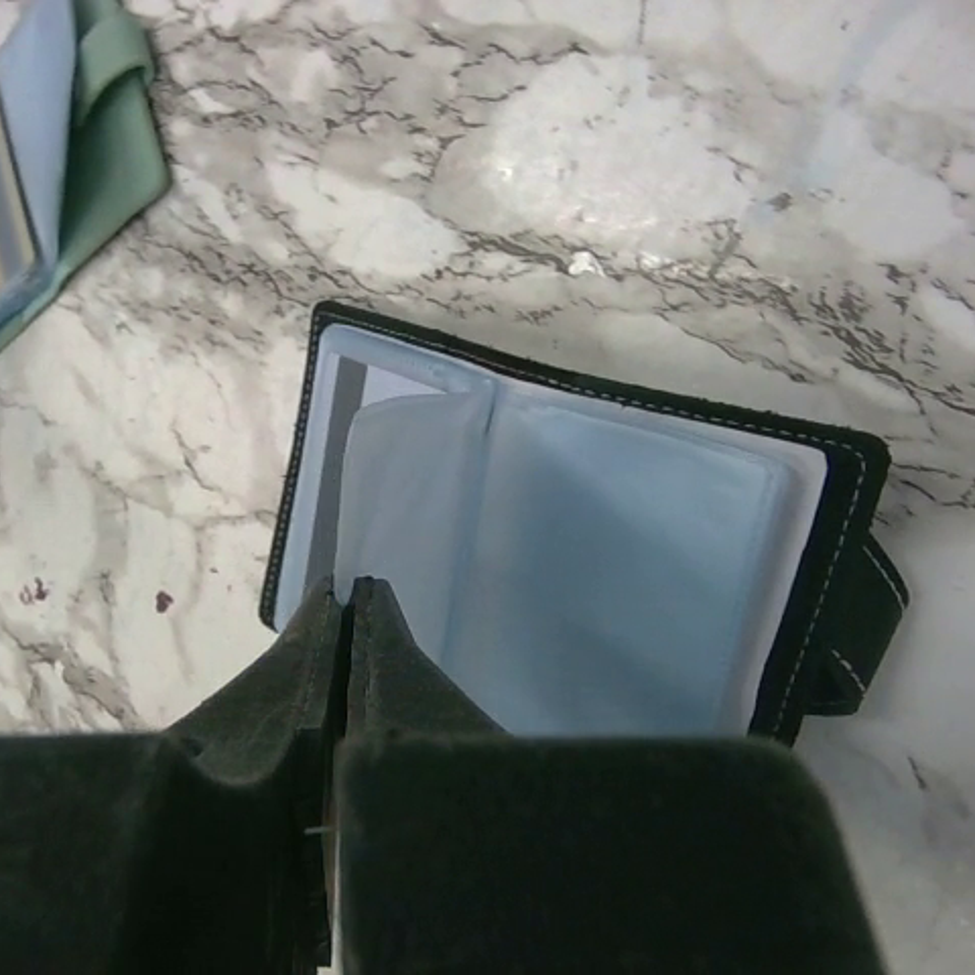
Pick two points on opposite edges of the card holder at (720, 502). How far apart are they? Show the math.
Real size ≈ 13.7 cm
Edge pixels: (287, 483), (892, 632)
Apparent size = √((892 − 287)² + (632 − 483)²) = 623 px
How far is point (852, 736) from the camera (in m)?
0.167
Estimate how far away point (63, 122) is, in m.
0.271
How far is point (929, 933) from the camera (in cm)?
16.1
